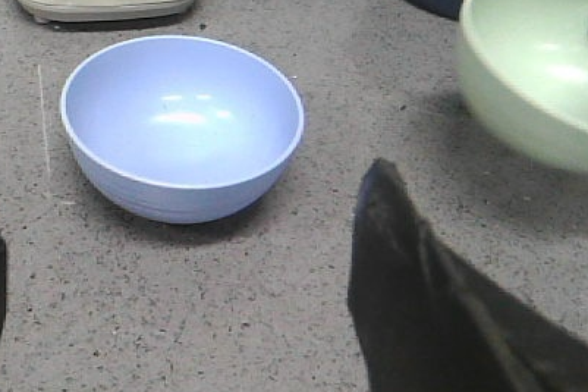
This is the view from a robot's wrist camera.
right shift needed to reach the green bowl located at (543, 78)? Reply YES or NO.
YES.
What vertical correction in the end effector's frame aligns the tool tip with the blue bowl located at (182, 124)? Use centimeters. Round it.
down by 11
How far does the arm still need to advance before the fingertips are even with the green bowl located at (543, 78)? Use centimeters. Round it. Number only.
32
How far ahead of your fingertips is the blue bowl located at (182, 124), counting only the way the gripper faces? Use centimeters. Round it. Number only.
32
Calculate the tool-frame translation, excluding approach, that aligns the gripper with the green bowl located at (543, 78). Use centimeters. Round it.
right by 22 / down by 7
